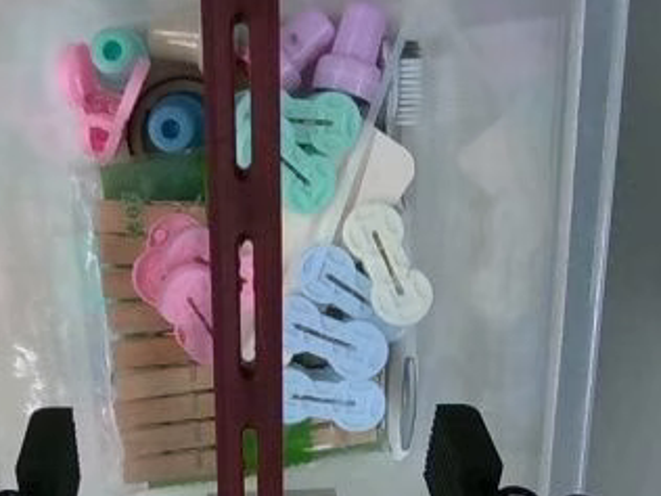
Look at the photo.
<question>Which sits closer to the camera, point column 421, row 331 or point column 155, row 258, in this frame?</question>
<answer>Point column 155, row 258.</answer>
<question>Need depth of point column 354, row 465 from the camera. (Unit: cm)</question>
<answer>39.7 centimeters.</answer>
<question>What is the true 3D distance from point column 101, row 258 to point column 300, row 3 (cm)?</question>
<answer>13.5 centimeters.</answer>
<question>What's the distance to point column 67, row 134 from the camera position (cm)?</question>
<answer>33.9 centimeters.</answer>
<question>How far apart are point column 421, row 331 and point column 155, row 258 in real space, point to point (cm)?</question>
<answer>13.1 centimeters.</answer>
<question>What's the camera's distance to point column 300, row 3 (cm)?</question>
<answer>35.7 centimeters.</answer>
<question>i need the depth for point column 189, row 103
(Unit: cm)</question>
<answer>34.2 centimeters.</answer>
<question>How far from the camera would you say point column 101, row 258 is (cm)?</question>
<answer>34.7 centimeters.</answer>
